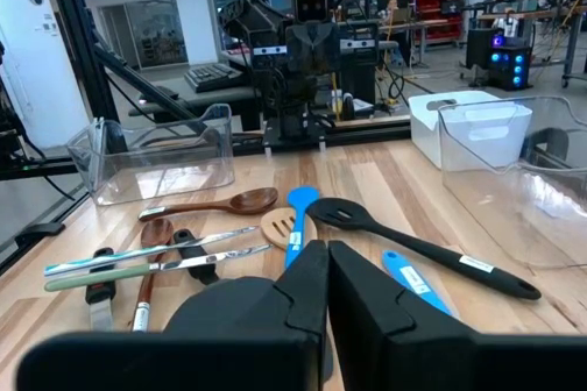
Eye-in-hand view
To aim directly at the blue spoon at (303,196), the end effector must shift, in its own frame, down.
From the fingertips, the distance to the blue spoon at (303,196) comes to 425mm.
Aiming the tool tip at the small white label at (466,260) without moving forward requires 156mm right and 133mm down.
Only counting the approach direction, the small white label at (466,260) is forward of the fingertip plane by 220mm.
